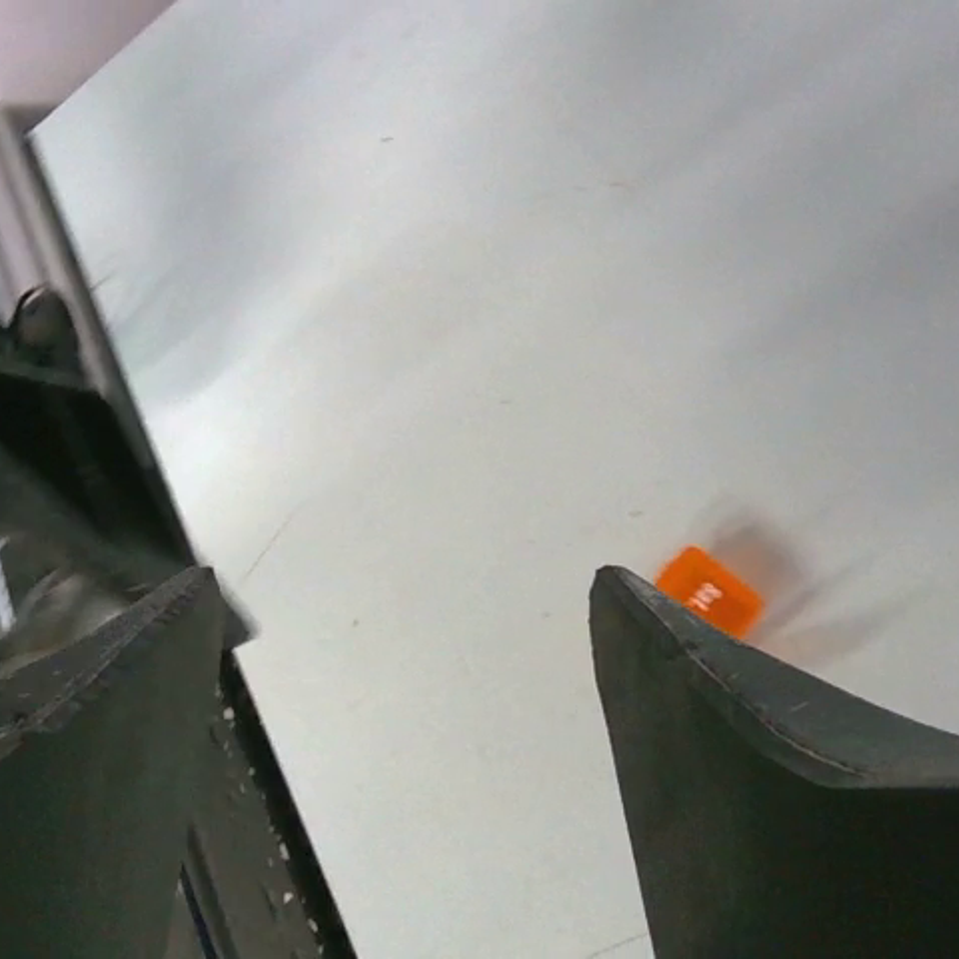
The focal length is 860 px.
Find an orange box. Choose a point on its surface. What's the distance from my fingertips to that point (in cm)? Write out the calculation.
Where the fingertips would meet: at (405, 582), depth ≈ 14.9 cm
Orange box: at (710, 592), depth ≈ 35.3 cm
Forward = object depth - fingertip depth = 35.3 - 14.9 = 20.4 cm
Right of the fingertips ≈ 12.5 cm
Down from the fingertips ≈ 2.8 cm
Total distance = sqrt(forward^2 + right^2 + down^2) = sqrt(20.4^2 + 12.5^2 + 2.8^2) = 24.1 cm
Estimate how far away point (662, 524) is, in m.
0.391
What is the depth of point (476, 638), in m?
0.413
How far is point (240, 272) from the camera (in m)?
0.536
